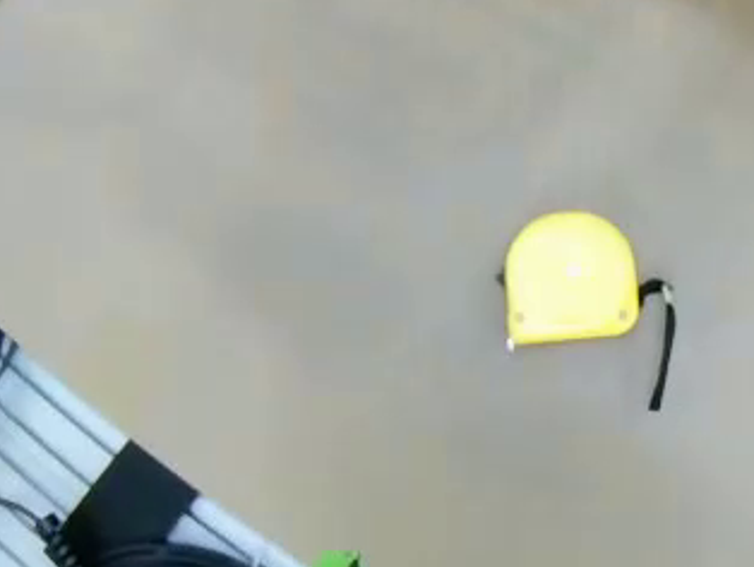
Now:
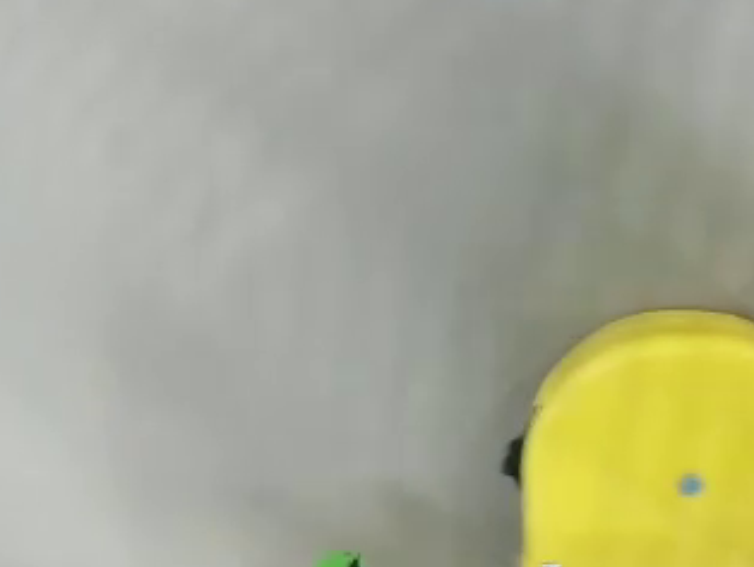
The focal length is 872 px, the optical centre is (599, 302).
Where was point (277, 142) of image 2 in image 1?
[394, 167]
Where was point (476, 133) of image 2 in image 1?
[476, 158]
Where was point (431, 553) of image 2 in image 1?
[462, 345]
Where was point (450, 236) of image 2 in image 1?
[467, 198]
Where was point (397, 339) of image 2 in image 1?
[446, 243]
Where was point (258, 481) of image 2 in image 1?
[380, 319]
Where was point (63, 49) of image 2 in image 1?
[291, 132]
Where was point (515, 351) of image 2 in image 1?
[496, 243]
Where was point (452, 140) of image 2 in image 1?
[466, 161]
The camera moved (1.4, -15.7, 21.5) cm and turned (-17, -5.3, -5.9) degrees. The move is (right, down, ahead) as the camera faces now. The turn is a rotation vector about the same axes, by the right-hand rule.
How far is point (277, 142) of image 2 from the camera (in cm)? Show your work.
In image 1: (394, 167)
Lens distortion: too large to triangulate
Depth by eye ≈ 15.8 cm
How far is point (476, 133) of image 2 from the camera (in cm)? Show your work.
In image 1: (476, 158)
Lens distortion: small
With the camera's turn undone = (476, 158) rotated by (17, 5.3, 5.9) degrees = (581, -137)
Disparity in y = -137 - 133 = -270 px
Pixels from centre = -137 - 302 = -439 px
Depth = (focal length * move down - pixels from centre * move ahead) / disparity = (872 * (-15.7) - (-439) * 21.5) / (-270) = (-13690.4 - (-9438.5)) / (-270) = -4251.9 / (-270) = 15.7 cm
